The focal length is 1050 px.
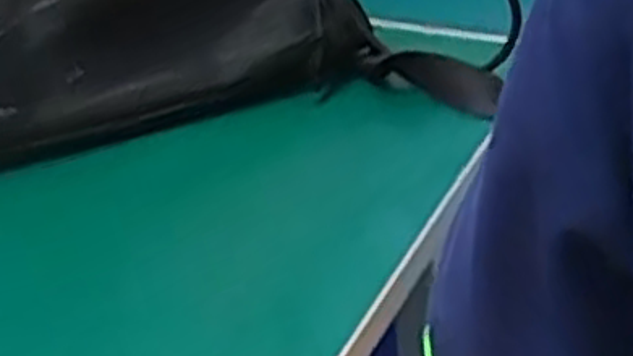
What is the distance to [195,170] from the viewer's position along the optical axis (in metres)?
0.60

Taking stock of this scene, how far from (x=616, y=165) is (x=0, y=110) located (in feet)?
1.29

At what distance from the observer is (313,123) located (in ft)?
1.96

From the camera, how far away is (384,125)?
1.974 feet

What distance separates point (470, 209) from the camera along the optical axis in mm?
339

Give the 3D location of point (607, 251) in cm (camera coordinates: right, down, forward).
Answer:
(7.6, 1.9, 27.7)

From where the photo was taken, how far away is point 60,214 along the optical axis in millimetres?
585

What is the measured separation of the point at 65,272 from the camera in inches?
24.14

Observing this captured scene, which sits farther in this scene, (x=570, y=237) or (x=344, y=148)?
(x=344, y=148)

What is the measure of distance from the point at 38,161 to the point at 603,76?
37.7 centimetres

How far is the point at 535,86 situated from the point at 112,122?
32.6 centimetres

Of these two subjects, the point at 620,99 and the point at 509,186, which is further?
the point at 509,186

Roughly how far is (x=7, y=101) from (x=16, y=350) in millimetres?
158

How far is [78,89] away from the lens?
574 mm

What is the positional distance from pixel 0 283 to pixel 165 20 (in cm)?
17.8

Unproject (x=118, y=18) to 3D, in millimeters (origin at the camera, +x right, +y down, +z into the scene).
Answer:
(-109, -88, 572)

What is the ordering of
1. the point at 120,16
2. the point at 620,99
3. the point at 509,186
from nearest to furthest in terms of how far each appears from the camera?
the point at 620,99 < the point at 509,186 < the point at 120,16

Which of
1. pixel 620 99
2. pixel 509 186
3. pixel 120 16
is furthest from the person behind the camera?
pixel 120 16

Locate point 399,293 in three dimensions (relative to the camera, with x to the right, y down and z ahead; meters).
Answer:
(0.036, 0.051, 0.467)

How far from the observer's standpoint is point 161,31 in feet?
1.91

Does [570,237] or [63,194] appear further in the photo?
[63,194]

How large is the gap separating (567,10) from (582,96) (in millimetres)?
22

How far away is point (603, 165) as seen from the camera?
269mm
